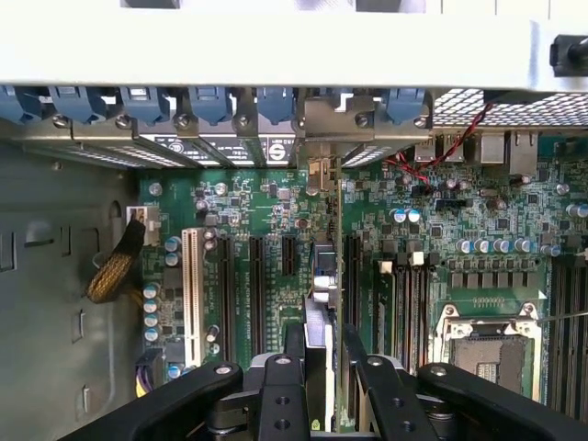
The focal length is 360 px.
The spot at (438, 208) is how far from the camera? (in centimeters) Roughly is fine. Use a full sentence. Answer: The spot at (438, 208) appears at a camera distance of 23 centimeters.
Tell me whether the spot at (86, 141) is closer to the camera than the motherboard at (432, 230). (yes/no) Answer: yes
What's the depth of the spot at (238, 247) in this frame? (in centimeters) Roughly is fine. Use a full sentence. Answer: The camera sees the spot at (238, 247) at a depth of 23 centimeters.
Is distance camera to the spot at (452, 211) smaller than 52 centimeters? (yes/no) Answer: yes
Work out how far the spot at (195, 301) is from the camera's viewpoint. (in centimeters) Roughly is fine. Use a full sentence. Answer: Looking through the camera, the spot at (195, 301) is about 22 centimeters away.
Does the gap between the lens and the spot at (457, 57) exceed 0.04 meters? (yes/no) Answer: yes
